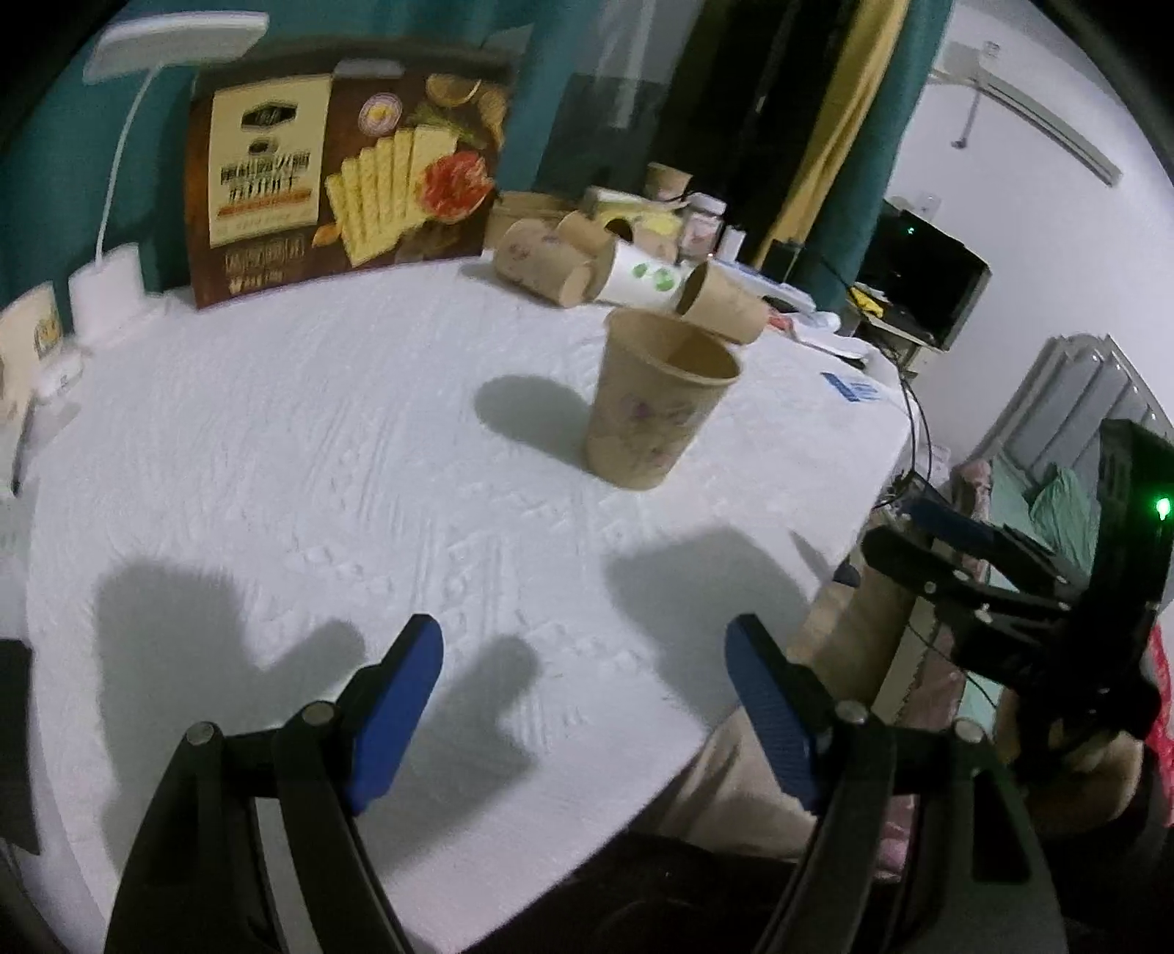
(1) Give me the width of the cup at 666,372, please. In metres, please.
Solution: 0.057 m.
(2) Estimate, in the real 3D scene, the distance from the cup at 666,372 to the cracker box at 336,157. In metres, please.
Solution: 0.376 m.
